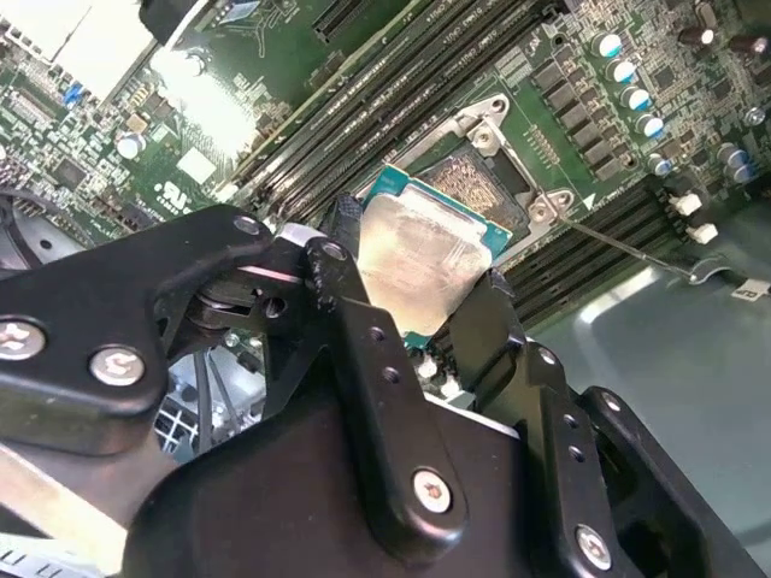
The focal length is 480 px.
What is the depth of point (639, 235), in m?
0.231
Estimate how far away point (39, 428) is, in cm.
5.5
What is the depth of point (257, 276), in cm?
10.4
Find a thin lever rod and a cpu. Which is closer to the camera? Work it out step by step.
Thin lever rod: at (614, 241), depth ≈ 23.2 cm
Cpu: at (422, 258), depth ≈ 14.3 cm
Comparison: 14.3 < 23.2
Closer to the camera: cpu
